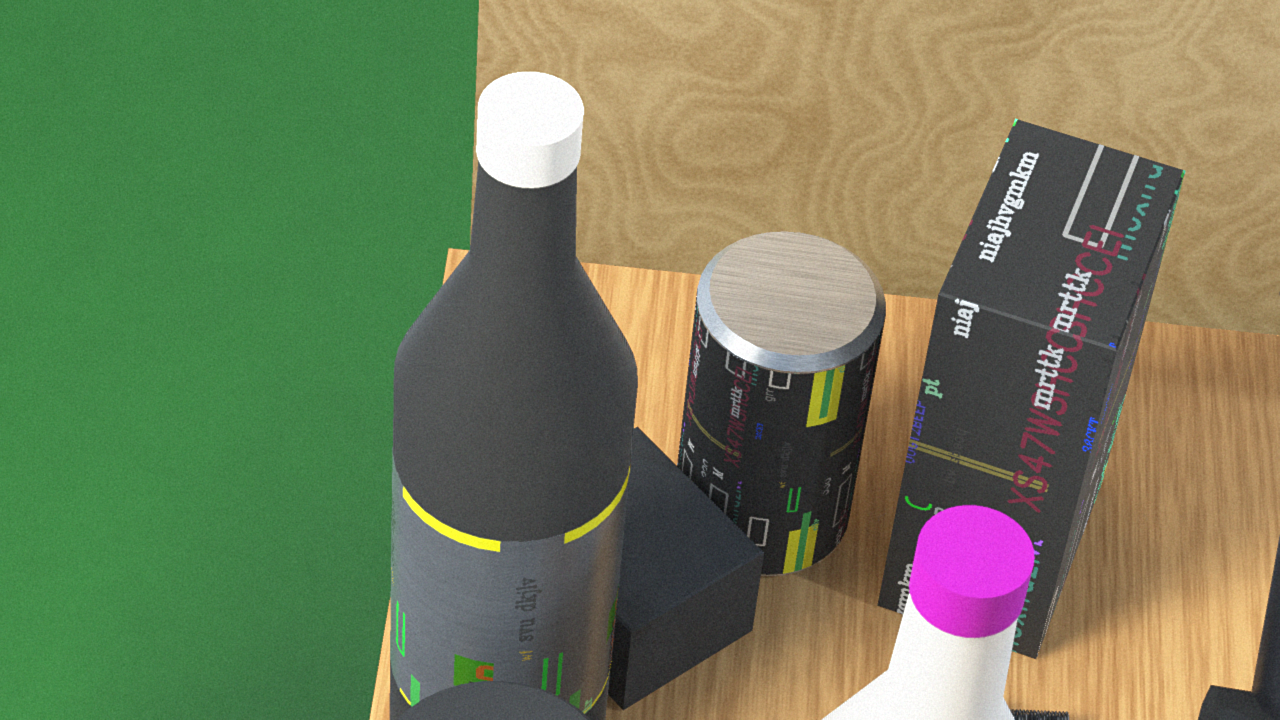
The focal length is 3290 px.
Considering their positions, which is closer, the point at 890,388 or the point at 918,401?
the point at 918,401

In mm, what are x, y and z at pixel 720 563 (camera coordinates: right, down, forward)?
(28, 71, 1152)

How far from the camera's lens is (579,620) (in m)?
1.07

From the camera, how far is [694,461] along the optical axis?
1182 mm

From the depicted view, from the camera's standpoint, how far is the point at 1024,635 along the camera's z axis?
3.887ft

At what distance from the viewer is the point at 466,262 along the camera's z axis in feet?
3.23

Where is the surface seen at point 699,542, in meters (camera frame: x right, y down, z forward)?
(0.021, 0.064, 1.158)

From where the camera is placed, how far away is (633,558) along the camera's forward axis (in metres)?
1.15

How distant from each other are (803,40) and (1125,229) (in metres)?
0.41

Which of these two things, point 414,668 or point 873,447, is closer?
point 414,668

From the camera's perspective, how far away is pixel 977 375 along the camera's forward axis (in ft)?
3.60

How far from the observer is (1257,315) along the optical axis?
160.0 centimetres

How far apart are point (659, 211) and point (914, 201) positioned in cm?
12.3

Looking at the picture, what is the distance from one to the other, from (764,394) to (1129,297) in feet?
0.43

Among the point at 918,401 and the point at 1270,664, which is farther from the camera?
the point at 918,401

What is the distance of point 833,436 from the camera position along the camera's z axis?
115.3 centimetres

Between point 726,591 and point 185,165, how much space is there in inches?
47.64
